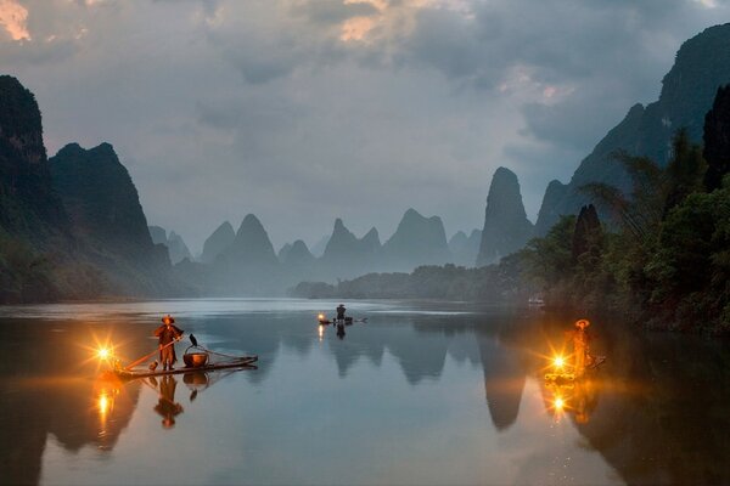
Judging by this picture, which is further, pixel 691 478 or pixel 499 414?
pixel 499 414

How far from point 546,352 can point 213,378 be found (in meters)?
16.3

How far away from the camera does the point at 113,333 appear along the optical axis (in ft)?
146

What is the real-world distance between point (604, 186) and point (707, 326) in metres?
20.4

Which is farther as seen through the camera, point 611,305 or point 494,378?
point 611,305

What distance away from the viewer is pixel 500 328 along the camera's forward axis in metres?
50.8

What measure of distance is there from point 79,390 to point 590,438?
14.1 meters

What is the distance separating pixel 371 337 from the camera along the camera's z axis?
1674 inches

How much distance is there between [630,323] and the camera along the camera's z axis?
172 feet

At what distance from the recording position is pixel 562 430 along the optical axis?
14219 millimetres

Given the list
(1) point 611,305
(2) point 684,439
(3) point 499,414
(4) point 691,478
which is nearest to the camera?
(4) point 691,478

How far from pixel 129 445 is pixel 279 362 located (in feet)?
49.8

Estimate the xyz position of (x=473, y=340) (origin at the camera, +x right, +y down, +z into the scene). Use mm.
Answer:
(6325, 5689, 39156)

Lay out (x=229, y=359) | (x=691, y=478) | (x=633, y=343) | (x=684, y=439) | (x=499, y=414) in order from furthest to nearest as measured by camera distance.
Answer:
(x=633, y=343) > (x=229, y=359) > (x=499, y=414) > (x=684, y=439) > (x=691, y=478)

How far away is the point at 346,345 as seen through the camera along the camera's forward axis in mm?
36250

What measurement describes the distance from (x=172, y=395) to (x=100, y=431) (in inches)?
205

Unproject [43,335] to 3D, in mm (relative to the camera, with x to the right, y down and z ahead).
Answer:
(-19394, 5609, 40625)

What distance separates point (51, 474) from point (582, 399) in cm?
1321

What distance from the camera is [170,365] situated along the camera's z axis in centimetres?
2394

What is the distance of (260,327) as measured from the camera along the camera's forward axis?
5509cm

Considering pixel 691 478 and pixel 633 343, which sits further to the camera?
pixel 633 343

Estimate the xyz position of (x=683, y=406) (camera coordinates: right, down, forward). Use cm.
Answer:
(797, 410, 1689)

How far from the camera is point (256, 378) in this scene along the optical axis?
74.7ft
